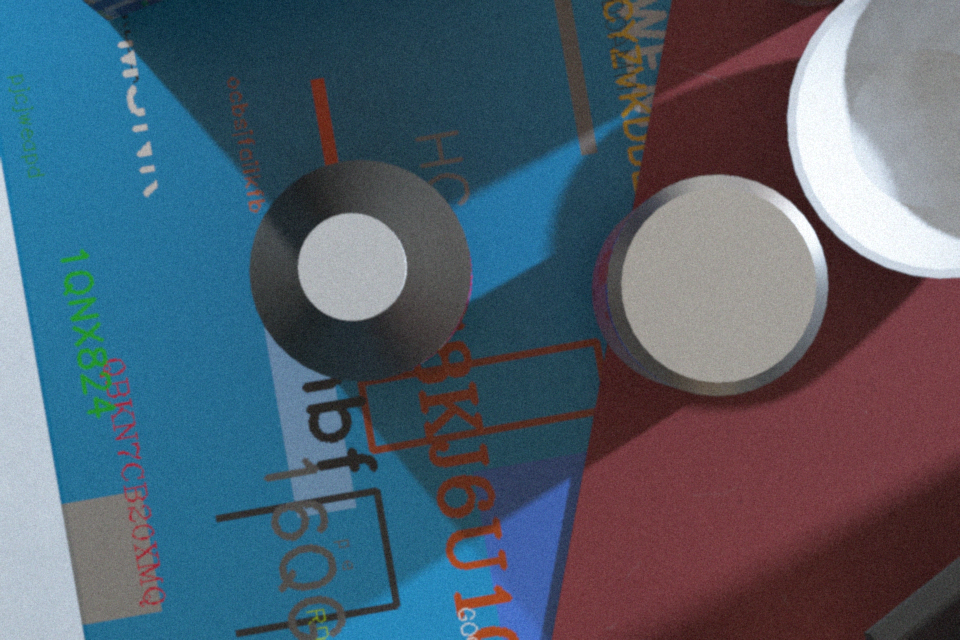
line length the can at (711, 286) to the bottle at (360, 271): 11.4 centimetres.
line length the spot at (913, 12) to the spot at (406, 300): 23.5 centimetres.
line length the spot at (845, 17) to the spot at (400, 380): 19.4 centimetres.
line length the spot at (380, 601) to the spot at (794, 303): 20.5 centimetres.
the spot at (718, 104) vs the bottle at (360, 271) closest: The bottle at (360, 271).
the spot at (380, 601) depth: 94.5 centimetres.
the can at (711, 286) range from camera: 82.1 centimetres.
